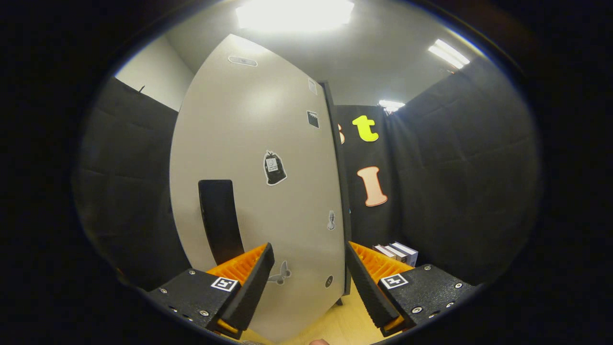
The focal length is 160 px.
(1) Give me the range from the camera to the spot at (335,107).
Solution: 1120 mm
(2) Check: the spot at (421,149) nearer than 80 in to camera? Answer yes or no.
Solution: yes
